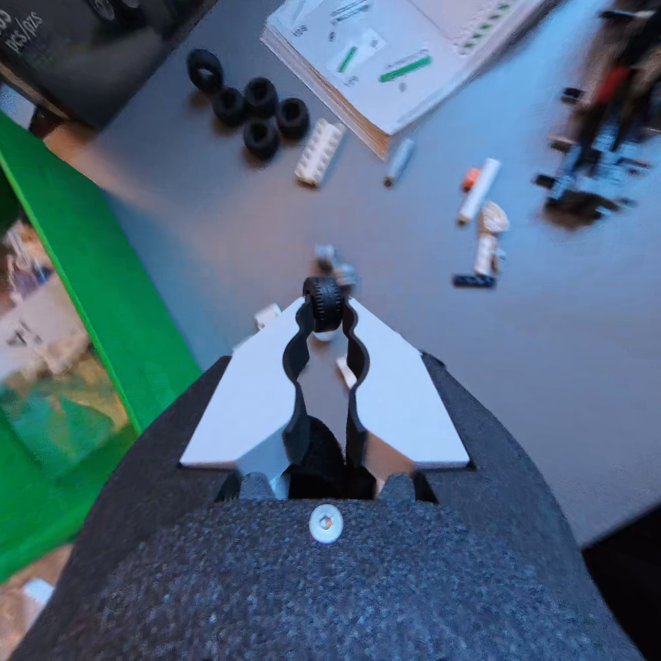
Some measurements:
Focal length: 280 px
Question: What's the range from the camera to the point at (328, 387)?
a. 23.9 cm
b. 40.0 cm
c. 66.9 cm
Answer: a

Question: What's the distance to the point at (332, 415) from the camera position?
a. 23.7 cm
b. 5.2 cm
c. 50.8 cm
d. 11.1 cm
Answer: a

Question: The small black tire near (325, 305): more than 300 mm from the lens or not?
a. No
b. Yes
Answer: a

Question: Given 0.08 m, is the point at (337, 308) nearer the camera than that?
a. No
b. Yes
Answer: a

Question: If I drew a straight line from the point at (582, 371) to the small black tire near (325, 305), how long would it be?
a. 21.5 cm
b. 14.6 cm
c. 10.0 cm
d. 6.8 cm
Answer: a

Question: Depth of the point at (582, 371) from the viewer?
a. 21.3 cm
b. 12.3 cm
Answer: a

